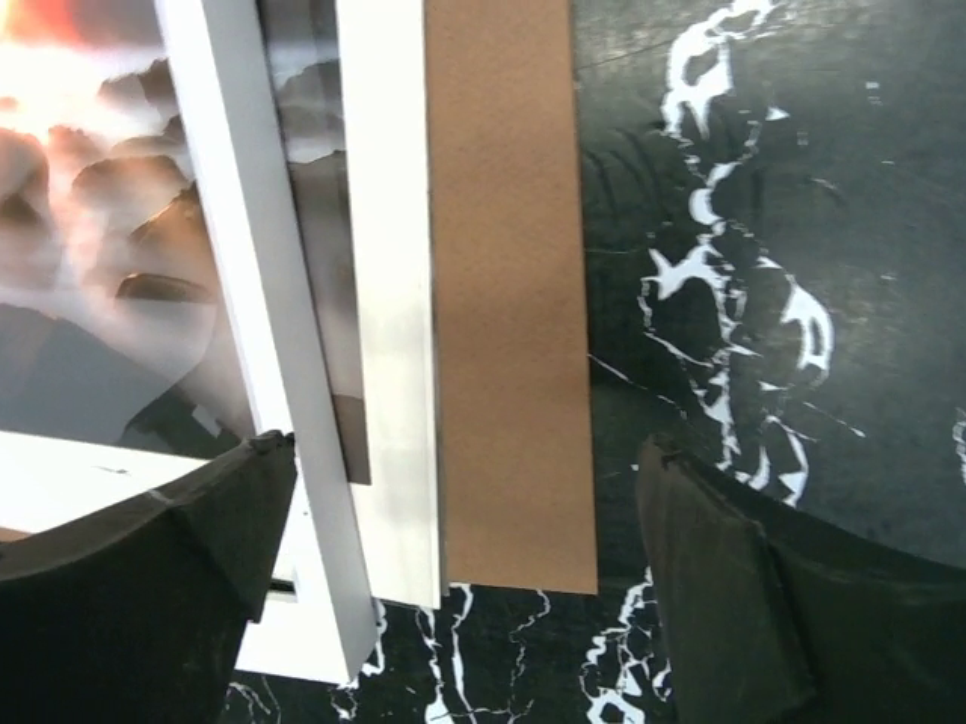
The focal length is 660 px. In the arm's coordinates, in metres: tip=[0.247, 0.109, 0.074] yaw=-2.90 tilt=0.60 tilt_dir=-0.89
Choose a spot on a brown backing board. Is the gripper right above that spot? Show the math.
Brown backing board: pixel (515, 438)
Going straight down, the gripper lands at: (523, 362)
Gap right in the picture ≈ -0.003 m
Gap up in the picture ≈ -0.027 m
Picture right, in the arm's axes = (cos(yaw), sin(yaw)) = (cos(-2.90), sin(-2.90)) = (-0.971, -0.239)
Picture up, in the arm's axes = (-sin(yaw), cos(yaw)) = (0.239, -0.971)
Move = gap right × picture right + gap up × picture up = -0.003 × (-0.971, -0.239) + (-0.027) × (0.239, -0.971) = (-0.004, 0.027) m
Goal = tip + move = (0.247, 0.109) + (-0.004, 0.027) = (0.243, 0.136) m
Length of the move = √((-0.004)² + 0.027²) = 0.027 m
Lined up (within 0.02 m)? 0.027 ≥ 0.02, so no
